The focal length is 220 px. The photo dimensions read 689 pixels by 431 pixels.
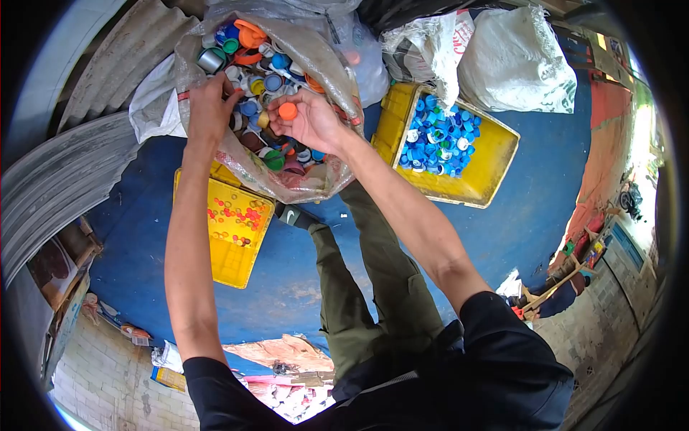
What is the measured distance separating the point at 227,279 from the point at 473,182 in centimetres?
145.9

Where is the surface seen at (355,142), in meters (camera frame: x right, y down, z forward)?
(0.028, -0.112, 0.322)

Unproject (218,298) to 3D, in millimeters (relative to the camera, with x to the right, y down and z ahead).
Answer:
(-1013, 698, 1584)

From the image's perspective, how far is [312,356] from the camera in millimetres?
2479

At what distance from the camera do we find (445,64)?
1.235ft

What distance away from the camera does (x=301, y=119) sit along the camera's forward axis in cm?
34.9

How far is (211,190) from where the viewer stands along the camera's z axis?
1.060m

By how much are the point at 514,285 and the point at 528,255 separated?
0.456 meters

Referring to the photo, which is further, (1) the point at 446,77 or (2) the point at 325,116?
(1) the point at 446,77

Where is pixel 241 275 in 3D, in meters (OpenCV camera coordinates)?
(-0.541, 0.333, 1.137)

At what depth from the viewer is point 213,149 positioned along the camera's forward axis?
275mm

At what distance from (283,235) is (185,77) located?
110.0 cm

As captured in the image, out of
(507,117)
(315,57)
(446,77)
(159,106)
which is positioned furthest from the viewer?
(507,117)

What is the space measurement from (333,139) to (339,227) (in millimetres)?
982

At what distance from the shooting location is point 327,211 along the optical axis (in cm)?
118.2

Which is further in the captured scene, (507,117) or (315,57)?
(507,117)

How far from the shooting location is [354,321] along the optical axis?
1.897 ft

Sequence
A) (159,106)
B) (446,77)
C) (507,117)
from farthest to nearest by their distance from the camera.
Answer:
(507,117), (159,106), (446,77)

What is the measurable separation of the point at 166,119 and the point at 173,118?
24mm

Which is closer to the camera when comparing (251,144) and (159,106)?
(251,144)

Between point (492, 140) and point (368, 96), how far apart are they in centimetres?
73.5

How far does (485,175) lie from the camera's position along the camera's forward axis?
3.161 feet

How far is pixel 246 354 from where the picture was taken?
2604 millimetres
